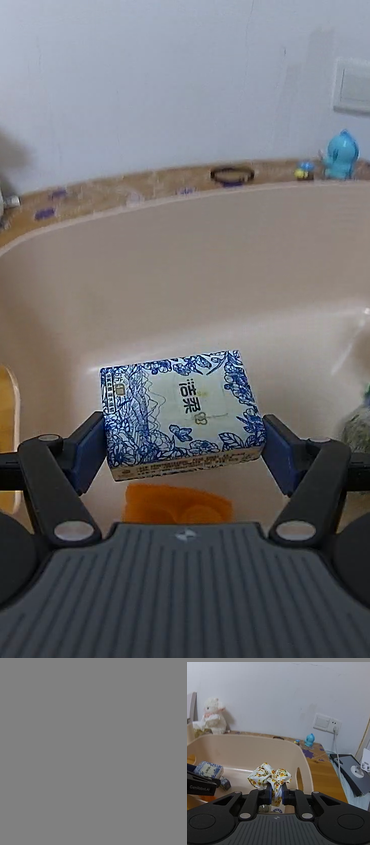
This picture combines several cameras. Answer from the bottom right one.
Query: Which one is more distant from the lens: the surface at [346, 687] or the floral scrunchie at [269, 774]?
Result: The surface at [346, 687]
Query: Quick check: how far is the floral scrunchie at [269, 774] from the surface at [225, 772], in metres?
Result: 0.224 metres
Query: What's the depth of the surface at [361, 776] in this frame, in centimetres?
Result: 42.7 centimetres
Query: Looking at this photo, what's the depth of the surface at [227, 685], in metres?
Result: 0.450 metres
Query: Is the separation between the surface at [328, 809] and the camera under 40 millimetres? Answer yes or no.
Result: No
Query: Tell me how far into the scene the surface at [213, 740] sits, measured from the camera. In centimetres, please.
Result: 26.4 centimetres
